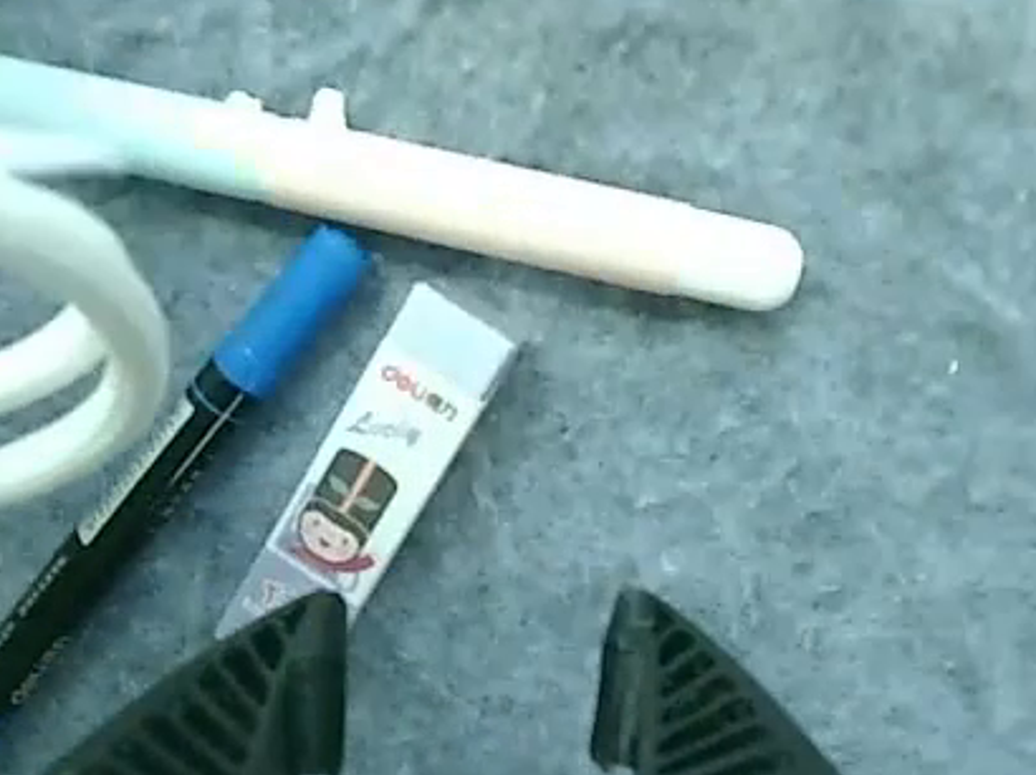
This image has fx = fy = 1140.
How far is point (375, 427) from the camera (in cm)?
15.7
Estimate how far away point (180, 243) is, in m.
0.17
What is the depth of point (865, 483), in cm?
16.0
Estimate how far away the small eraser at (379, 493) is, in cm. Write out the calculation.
Actual size ≈ 1.7 cm
Edge pixels: (317, 455), (418, 517)
Size in pixels = √((418 - 317)² + (517 - 455)²) = 119 px
Distance from the camera = focal length × actual size / size in pixels = 1140 × 1.7 / 119 = 16.3 cm
